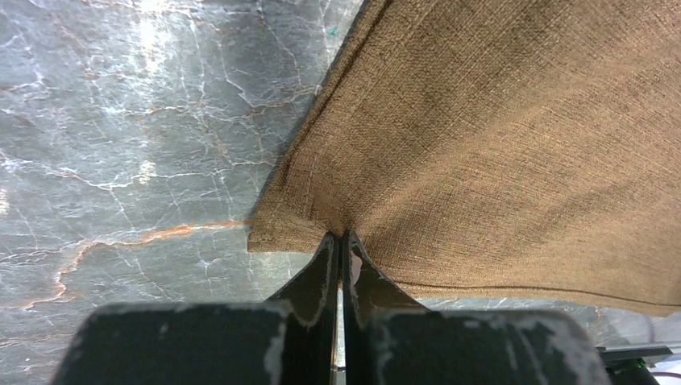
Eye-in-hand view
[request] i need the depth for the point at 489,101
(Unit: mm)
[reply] I'd say 128 millimetres.
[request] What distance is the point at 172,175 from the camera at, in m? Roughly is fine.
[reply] The point at 172,175 sits about 0.13 metres away.
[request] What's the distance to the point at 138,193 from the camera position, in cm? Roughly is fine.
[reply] Maybe 13 centimetres.
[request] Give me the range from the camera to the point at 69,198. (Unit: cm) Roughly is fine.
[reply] It's about 12 centimetres away.
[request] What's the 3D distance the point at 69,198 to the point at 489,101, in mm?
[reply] 155 millimetres or so.
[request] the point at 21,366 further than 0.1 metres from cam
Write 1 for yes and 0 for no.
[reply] 1
